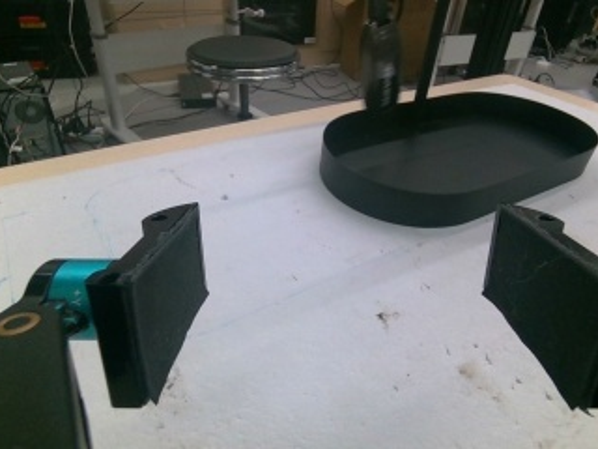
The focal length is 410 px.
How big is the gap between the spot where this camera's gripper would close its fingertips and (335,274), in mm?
146

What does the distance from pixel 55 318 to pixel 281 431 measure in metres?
0.14

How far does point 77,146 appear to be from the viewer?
1.68 metres

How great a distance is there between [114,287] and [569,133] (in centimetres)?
48.3

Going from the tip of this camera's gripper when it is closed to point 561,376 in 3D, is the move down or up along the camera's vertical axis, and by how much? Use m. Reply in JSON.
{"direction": "down", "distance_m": 0.023}

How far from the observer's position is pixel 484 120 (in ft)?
1.55

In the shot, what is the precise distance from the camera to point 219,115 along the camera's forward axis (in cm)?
206.4

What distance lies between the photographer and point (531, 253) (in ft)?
0.29

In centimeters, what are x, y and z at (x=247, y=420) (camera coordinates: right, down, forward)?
(-2.2, 8.6, 17.9)

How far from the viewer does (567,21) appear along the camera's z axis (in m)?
3.41

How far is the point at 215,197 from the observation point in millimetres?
321

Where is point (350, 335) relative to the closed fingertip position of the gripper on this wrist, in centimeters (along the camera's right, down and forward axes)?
(1.5, 5.2, 10.4)

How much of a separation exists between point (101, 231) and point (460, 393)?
0.24 m

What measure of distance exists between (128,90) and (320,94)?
108.0 centimetres

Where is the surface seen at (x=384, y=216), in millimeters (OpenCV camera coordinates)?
(63, -6, 300)

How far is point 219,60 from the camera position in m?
1.05

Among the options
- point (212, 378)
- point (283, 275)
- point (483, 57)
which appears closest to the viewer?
point (212, 378)

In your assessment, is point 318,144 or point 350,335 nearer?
point 350,335

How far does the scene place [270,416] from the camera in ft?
0.59

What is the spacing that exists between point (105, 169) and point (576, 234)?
38.2 cm

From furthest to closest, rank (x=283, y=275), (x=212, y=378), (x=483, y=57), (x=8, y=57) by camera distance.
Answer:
(x=8, y=57) → (x=483, y=57) → (x=283, y=275) → (x=212, y=378)

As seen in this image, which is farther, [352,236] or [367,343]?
[352,236]

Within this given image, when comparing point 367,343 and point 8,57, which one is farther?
point 8,57

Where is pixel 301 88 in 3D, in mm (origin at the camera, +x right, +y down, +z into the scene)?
(20, -825, 2467)

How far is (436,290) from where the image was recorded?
0.813 ft

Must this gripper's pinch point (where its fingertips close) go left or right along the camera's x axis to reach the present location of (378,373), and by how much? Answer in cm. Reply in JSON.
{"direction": "right", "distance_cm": 2.7}

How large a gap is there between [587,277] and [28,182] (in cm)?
36.9
